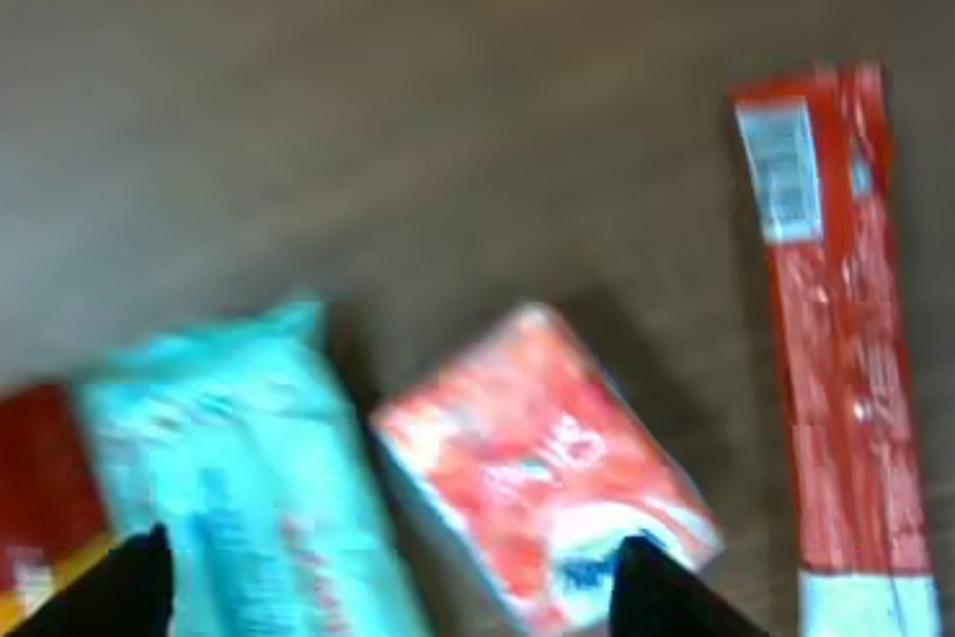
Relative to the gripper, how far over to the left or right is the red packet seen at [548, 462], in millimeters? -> 38 millimeters right
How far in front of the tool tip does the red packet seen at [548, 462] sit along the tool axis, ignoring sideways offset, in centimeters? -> About 9.4 centimeters
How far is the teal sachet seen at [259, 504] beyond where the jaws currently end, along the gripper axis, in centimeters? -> About 10.6 centimeters
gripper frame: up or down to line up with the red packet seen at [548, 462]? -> Down
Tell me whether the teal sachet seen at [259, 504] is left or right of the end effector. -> Left
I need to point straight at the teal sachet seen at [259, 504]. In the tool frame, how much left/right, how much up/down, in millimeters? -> 36 millimeters left, then 80 millimeters down
